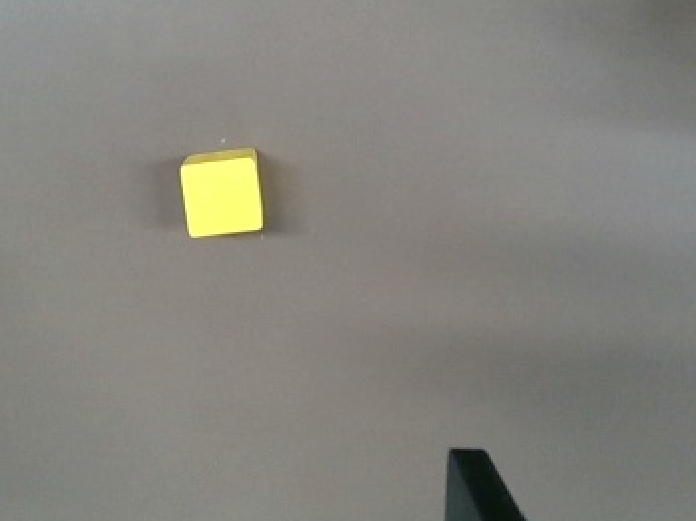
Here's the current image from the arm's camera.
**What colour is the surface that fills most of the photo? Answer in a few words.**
Plain brownish grey

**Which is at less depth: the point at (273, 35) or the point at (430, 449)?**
the point at (273, 35)

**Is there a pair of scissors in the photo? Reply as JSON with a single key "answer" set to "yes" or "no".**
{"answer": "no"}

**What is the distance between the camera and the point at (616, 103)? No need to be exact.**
56 centimeters

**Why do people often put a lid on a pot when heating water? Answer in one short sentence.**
A lid keeps the heat in so the water boils faster.

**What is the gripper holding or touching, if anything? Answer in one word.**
Nothing

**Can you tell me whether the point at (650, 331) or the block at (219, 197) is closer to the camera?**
the block at (219, 197)

